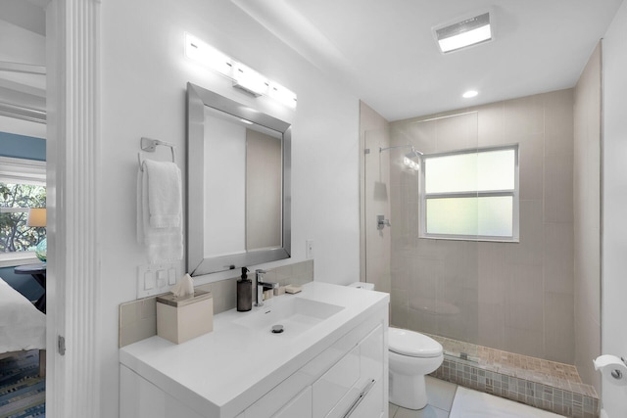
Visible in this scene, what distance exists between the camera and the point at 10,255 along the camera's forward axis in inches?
145

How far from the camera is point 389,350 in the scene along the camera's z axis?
7.12 feet

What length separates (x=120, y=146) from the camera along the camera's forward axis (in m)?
1.08

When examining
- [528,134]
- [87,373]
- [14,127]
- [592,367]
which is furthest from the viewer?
[14,127]

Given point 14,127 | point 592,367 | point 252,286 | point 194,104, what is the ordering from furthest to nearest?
point 14,127, point 592,367, point 252,286, point 194,104

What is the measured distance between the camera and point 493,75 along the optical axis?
231cm

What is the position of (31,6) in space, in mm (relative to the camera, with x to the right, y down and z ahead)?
(-1012, -729, 1073)

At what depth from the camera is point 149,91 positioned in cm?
115

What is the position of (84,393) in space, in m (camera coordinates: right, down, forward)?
(-0.75, 0.60, 0.97)

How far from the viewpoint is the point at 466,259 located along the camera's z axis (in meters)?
2.57

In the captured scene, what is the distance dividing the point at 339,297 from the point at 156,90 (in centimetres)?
133

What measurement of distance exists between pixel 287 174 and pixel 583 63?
2.26 meters

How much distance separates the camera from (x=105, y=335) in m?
1.02

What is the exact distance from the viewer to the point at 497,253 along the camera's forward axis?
110 inches

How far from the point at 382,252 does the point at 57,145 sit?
2.51m

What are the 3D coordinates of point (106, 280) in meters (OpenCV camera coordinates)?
(-0.71, 0.25, 1.03)

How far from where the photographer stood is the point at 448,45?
6.08ft

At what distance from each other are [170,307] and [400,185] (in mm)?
2189

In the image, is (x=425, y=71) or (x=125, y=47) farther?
(x=425, y=71)

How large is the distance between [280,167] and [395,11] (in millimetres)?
1036

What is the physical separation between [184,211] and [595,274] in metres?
2.58

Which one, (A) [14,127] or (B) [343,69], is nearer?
(B) [343,69]

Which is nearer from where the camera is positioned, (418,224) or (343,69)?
(343,69)
